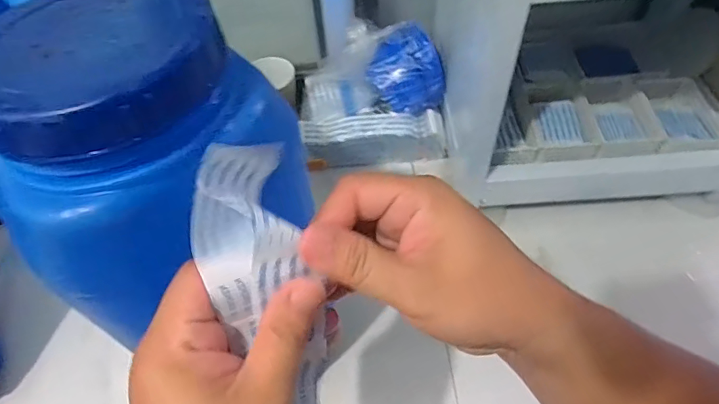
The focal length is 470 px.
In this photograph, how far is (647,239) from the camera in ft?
1.983

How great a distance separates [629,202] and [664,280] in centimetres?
10.4

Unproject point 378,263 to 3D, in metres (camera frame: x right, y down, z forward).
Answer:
(0.009, 0.029, 0.224)

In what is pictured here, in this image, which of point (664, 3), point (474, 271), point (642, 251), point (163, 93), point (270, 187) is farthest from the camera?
point (664, 3)

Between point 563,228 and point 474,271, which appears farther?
point 563,228

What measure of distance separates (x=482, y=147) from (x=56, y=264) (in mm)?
454

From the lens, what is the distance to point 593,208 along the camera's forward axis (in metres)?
0.630

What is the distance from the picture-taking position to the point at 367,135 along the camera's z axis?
0.661m

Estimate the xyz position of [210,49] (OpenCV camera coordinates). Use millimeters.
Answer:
(-72, -74, 229)

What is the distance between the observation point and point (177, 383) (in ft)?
0.645

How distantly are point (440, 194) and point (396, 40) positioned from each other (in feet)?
1.536

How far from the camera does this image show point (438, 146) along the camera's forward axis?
688 mm

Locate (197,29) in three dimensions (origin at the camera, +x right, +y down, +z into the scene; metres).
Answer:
(-0.077, -0.081, 0.224)

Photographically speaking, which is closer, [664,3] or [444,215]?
[444,215]

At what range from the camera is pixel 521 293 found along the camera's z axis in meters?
0.226

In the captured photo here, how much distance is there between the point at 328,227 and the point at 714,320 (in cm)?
55.7

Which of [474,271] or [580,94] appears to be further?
[580,94]

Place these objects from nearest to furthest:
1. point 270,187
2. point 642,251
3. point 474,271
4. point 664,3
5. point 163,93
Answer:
point 163,93
point 474,271
point 270,187
point 642,251
point 664,3

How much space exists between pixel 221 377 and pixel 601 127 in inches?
23.31

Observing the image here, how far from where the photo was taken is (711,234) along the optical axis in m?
0.610

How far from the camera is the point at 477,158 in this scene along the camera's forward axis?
57.5 centimetres

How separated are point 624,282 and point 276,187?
0.520 metres

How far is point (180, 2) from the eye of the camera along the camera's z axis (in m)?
0.230
